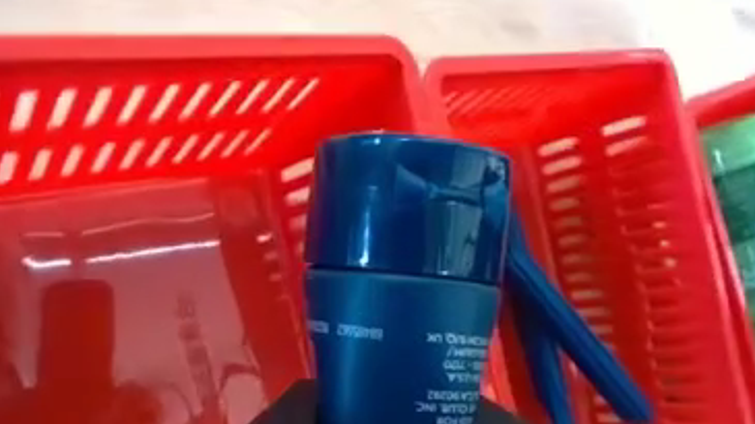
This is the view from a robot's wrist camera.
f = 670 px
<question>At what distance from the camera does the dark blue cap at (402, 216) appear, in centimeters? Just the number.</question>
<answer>8.2</answer>
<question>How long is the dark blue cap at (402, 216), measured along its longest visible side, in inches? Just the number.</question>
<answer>1.0</answer>
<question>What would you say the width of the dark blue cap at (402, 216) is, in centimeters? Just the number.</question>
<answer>1.7</answer>
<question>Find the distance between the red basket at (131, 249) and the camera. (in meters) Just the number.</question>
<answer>0.189</answer>
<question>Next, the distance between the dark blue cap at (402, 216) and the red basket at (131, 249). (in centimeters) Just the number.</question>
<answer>12.4</answer>
